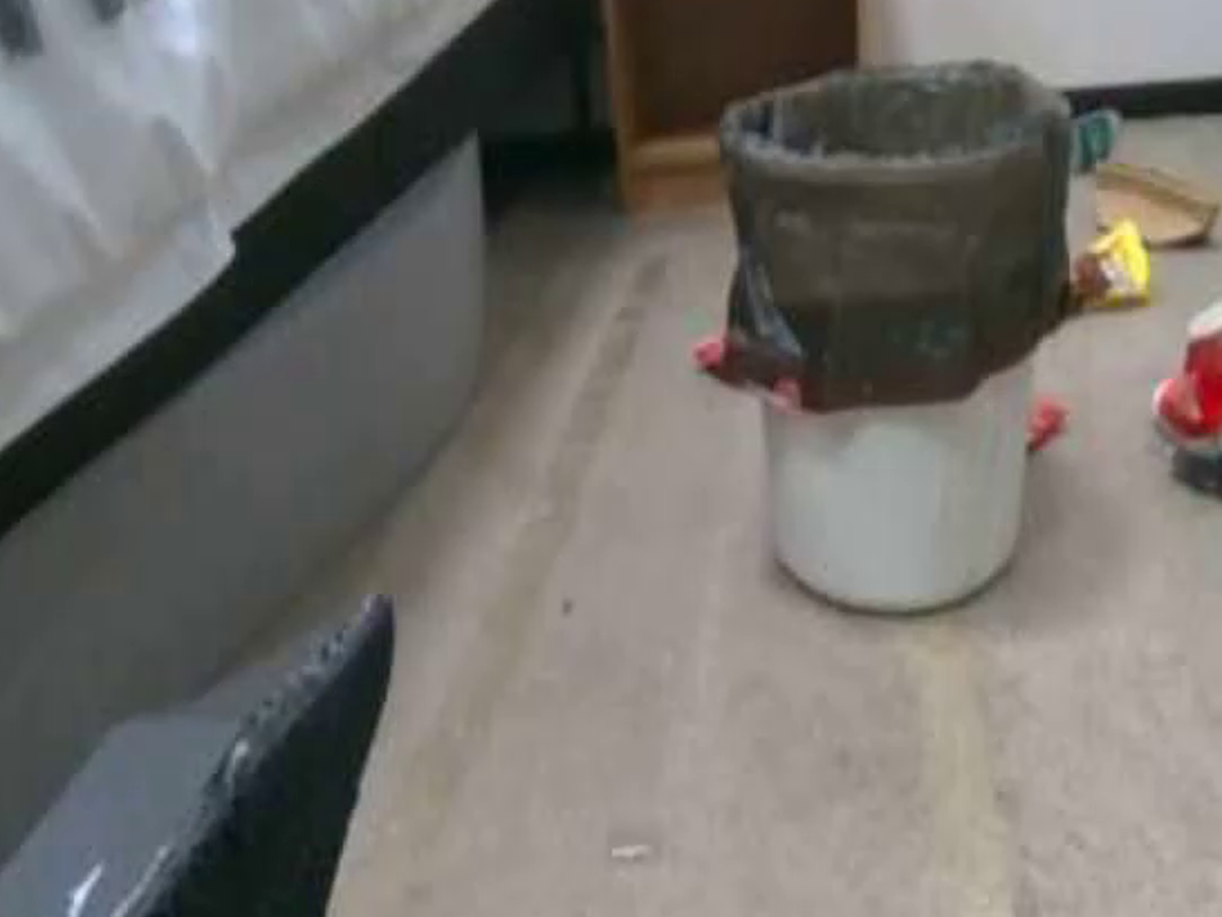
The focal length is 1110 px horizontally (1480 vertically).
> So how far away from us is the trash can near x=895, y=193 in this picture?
0.705 m
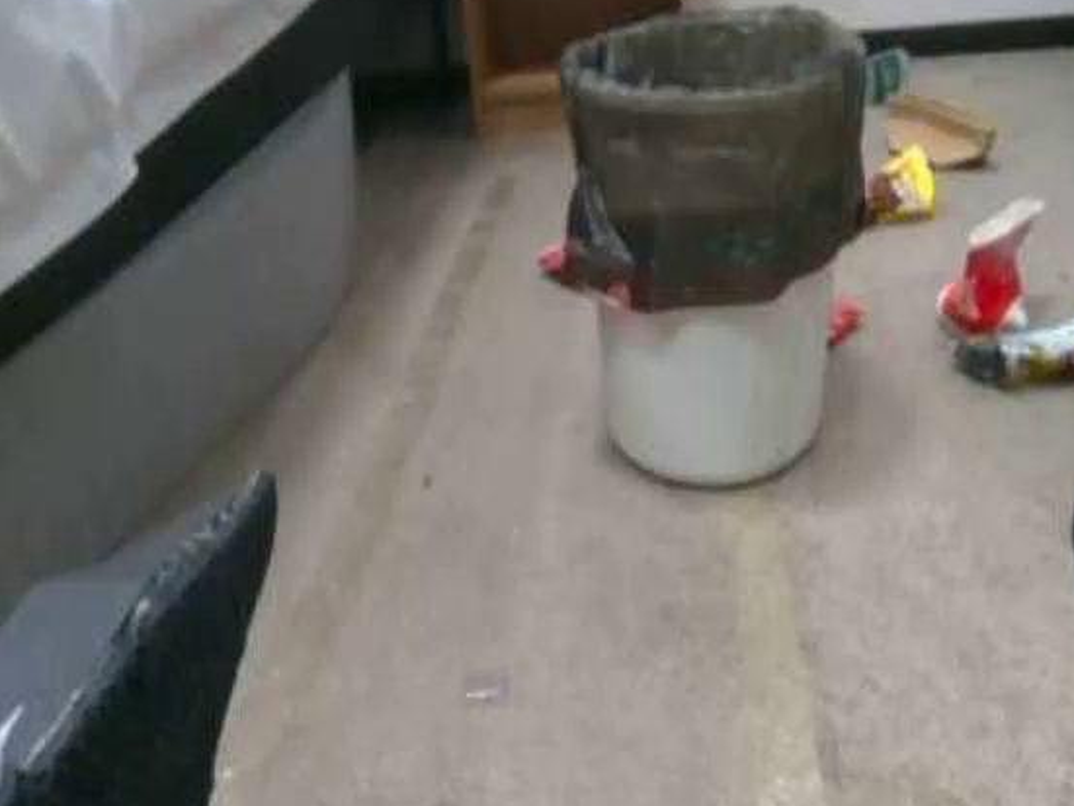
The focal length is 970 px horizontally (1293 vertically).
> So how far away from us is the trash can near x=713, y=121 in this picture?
0.705 m
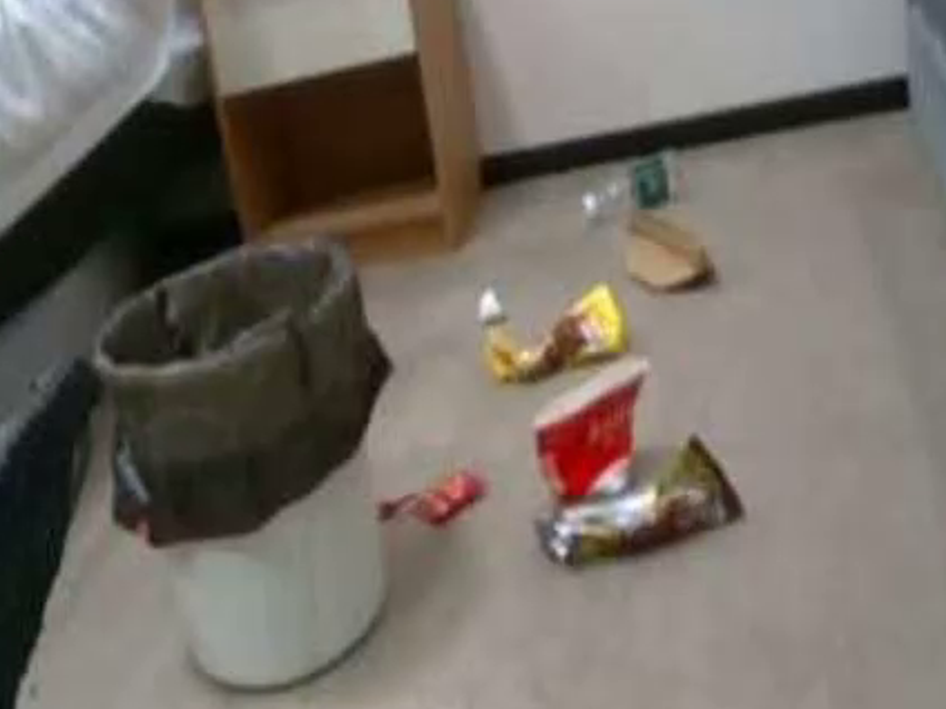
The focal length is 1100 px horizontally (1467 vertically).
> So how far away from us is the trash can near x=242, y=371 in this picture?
0.911 m
